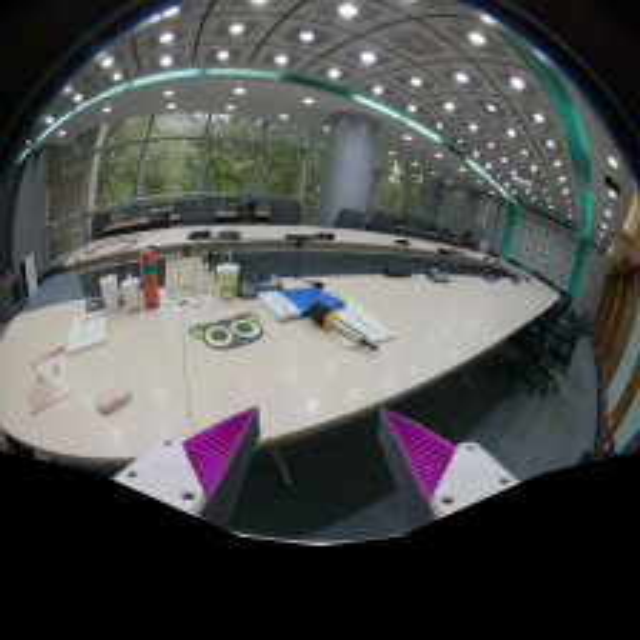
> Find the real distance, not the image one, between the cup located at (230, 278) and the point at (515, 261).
9.99 m
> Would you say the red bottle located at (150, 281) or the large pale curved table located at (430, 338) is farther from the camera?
the large pale curved table
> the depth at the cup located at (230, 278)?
0.88 m
